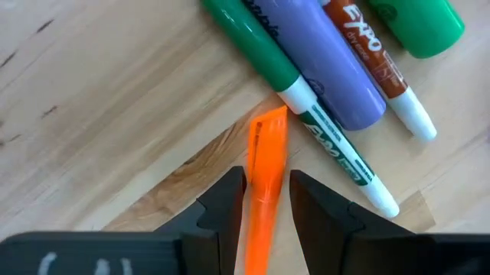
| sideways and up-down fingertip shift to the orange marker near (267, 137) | 0.3 cm left, then 2.8 cm up |
